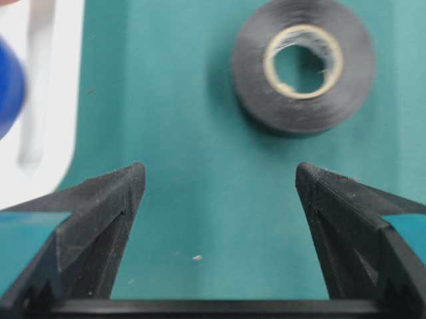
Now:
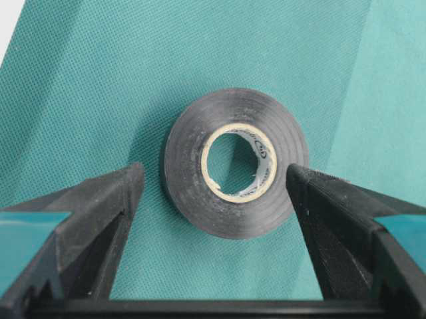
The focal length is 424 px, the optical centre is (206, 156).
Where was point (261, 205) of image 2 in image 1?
[337, 93]
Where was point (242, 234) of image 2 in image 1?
[328, 123]
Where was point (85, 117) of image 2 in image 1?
[156, 72]
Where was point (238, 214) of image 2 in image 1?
[317, 108]
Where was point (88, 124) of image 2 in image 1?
[160, 77]
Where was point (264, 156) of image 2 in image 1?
[325, 50]
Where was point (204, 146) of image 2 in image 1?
[264, 57]
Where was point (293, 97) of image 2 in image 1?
out of view
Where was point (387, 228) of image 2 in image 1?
on the gripper
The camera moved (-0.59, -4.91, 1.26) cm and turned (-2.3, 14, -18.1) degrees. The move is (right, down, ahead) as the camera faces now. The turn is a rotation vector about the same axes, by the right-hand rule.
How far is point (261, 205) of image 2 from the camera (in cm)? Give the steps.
Same point in image 1: (337, 93)
Lens distortion: small
Without the rotation = (337, 93) rotated by (2.3, -14, 18.1) degrees = (246, 105)
Shift in y = 105 − 205 = -100 px
Pixels from centre = 105 − 156 = -51 px
Depth = (focal length × move down − pixels from centre × move ahead) / shift = (424 × (-4.91) − (-51) × 1.26) / (-100) = (-2081.84 − (-64.26)) / (-100) = -2017.58 / (-100) = 20.2 cm
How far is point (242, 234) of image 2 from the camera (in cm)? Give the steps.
Same point in image 1: (328, 123)
Lens distortion: small
Without the rotation = (328, 123) rotated by (2.3, -14, 18.1) degrees = (230, 130)
Shift in y = 130 − 234 = -104 px
Pixels from centre = 130 − 156 = -26 px
Depth = (focal length × move down − pixels from centre × move ahead) / shift = (424 × (-4.91) − (-26) × 1.26) / (-104) = (-2081.84 − (-32.76)) / (-104) = -2049.08 / (-104) = 19.7 cm
